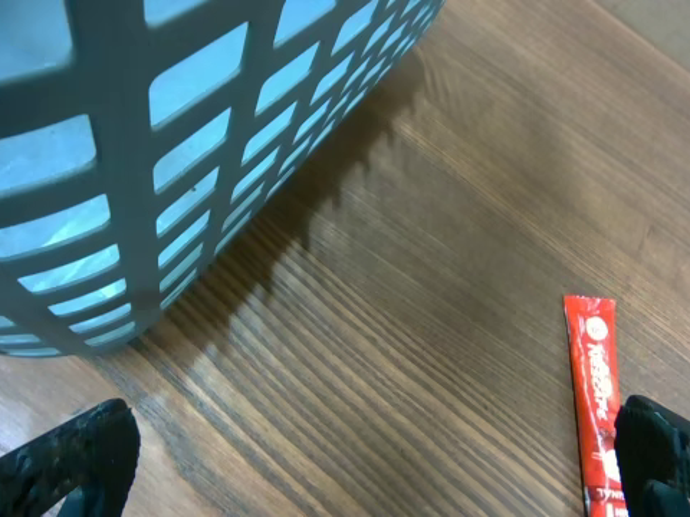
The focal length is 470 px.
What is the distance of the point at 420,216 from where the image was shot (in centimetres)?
30.0

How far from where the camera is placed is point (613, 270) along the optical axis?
324 millimetres

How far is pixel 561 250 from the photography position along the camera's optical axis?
0.319 m

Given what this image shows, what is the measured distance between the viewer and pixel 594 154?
0.381m

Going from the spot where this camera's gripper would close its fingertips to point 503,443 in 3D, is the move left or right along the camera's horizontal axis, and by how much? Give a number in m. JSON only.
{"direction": "right", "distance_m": 0.079}

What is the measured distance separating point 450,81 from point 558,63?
13.8cm

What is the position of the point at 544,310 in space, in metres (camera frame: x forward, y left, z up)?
(0.291, -0.128, -0.034)

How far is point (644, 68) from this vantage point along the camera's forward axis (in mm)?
475

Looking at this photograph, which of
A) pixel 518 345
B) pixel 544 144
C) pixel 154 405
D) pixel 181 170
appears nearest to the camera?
pixel 181 170

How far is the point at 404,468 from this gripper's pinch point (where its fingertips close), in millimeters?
149

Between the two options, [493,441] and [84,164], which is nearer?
[84,164]

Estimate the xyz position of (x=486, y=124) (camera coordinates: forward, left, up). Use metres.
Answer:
(0.360, -0.112, 0.106)

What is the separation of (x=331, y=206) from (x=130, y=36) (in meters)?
0.222

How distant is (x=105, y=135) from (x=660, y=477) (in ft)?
0.350

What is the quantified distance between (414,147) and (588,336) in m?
0.170

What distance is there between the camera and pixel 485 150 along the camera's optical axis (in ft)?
1.135

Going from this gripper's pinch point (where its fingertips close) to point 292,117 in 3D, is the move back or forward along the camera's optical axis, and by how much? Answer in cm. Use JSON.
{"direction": "forward", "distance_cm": 6.6}

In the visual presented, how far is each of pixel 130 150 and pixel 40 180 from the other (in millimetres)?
15

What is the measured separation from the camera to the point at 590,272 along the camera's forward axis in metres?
0.317

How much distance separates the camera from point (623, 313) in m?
0.308

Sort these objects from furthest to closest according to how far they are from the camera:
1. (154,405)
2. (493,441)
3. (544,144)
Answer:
(544,144)
(493,441)
(154,405)

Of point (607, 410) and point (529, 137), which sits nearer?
point (607, 410)

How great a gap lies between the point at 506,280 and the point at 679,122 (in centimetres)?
31.7

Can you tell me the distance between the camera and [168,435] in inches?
8.18

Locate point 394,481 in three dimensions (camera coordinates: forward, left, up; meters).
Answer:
(0.221, -0.024, -0.107)

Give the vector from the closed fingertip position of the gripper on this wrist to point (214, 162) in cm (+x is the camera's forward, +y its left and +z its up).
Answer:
(2.8, 4.0, 5.9)

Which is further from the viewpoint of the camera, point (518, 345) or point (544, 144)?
point (544, 144)
